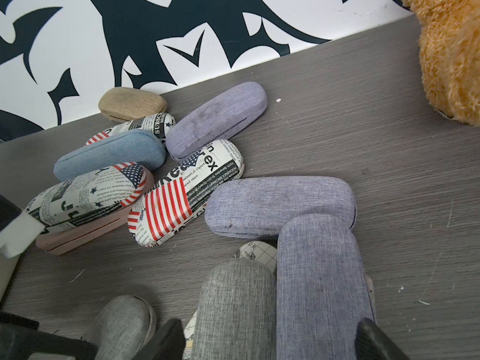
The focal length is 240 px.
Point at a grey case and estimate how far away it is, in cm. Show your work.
Position in the image: (229, 112)
Edges: (167, 149), (265, 92)
Span in the image = √((265 - 167)² + (149 - 92)²) = 113 px
Actual span ≈ 15.5 cm
Distance = focal length × actual span / span in the image = 240 × 15.5 / 113 = 32.9 cm
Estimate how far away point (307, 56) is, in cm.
40.6
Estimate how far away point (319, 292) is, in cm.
15.5
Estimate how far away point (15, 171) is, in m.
0.489
